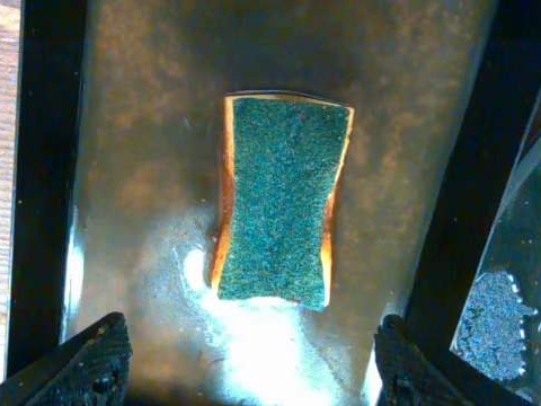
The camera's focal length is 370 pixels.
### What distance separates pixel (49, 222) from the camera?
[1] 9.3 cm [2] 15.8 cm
2

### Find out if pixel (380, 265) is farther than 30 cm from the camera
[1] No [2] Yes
1

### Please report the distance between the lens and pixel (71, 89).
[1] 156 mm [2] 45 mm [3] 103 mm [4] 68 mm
1

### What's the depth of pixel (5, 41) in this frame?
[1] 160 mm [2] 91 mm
1

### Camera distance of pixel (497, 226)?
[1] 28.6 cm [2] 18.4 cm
2

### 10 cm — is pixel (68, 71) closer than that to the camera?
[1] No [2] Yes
1

